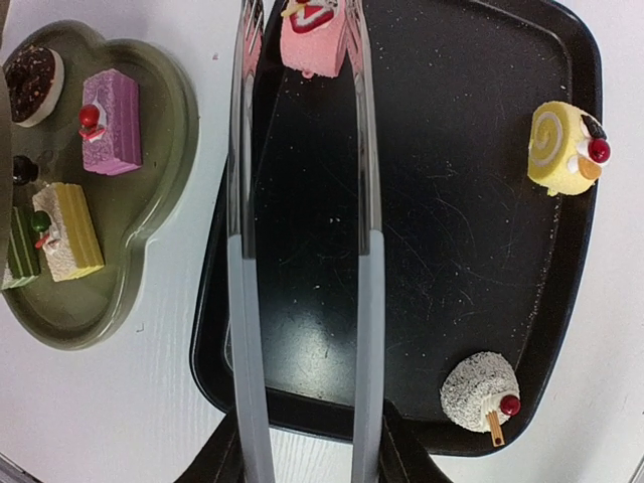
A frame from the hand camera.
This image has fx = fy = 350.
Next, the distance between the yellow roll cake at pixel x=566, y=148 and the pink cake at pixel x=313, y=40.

Roughly 15.6cm.

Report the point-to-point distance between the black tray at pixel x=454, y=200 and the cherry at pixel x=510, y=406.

Roughly 13.7cm.

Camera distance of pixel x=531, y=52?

Roughly 20.0cm.

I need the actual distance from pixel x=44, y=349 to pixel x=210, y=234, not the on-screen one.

Roughly 20.8cm.

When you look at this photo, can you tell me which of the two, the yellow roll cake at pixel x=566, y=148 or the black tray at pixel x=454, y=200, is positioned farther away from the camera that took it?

The black tray.

